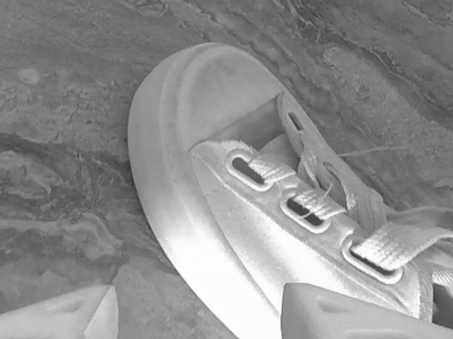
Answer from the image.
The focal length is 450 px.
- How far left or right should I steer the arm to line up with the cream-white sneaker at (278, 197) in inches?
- right: 1.4 inches
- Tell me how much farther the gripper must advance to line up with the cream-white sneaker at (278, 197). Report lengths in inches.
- 4.0 inches
